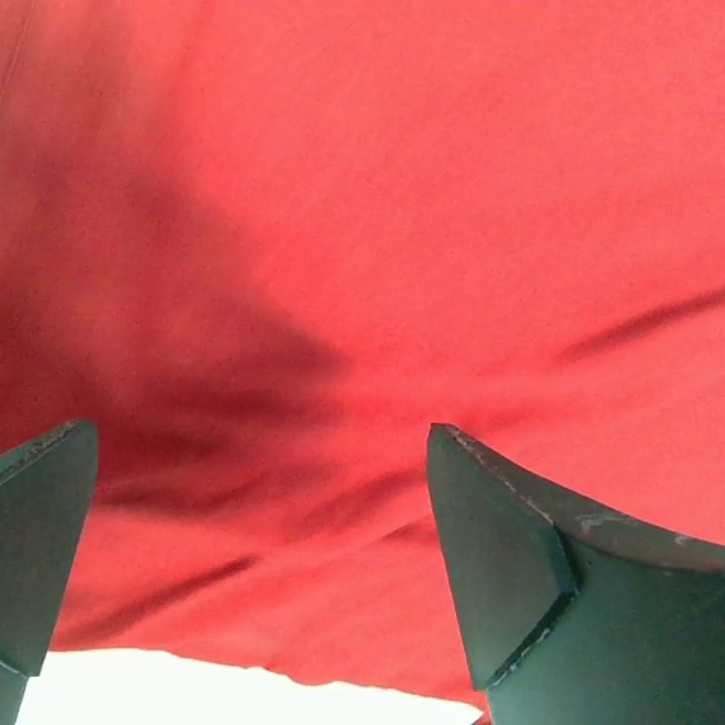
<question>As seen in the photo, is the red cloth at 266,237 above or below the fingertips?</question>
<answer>Above</answer>
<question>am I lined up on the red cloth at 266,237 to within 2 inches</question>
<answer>Yep</answer>
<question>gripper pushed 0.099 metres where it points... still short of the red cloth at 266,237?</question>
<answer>Nope</answer>
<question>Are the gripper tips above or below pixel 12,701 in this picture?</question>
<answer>Above</answer>
